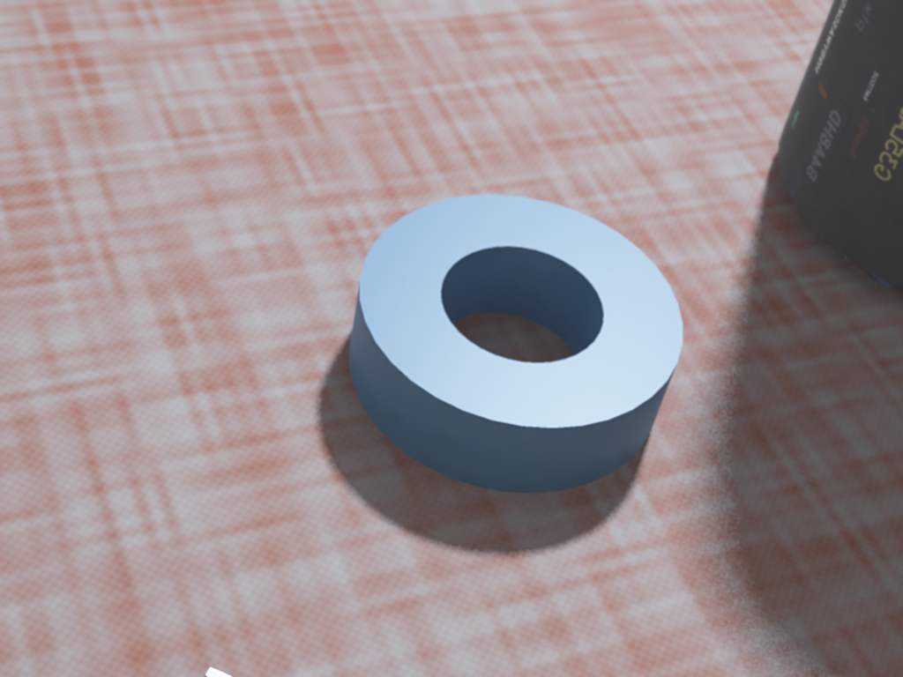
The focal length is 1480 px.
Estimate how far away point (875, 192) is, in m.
0.318
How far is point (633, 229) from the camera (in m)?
0.335
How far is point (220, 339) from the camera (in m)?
0.292
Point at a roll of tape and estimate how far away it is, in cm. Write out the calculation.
Position in the image: (495, 398)
Opposite edges: (355, 312), (671, 376)
Apparent size = sqrt((671 - 355)^2 + (376 - 312)^2) = 322 px
Actual size ≈ 6.1 cm
Distance = focal length * actual size / apparent size = 1480 * 6.1 / 322 = 28.0 cm
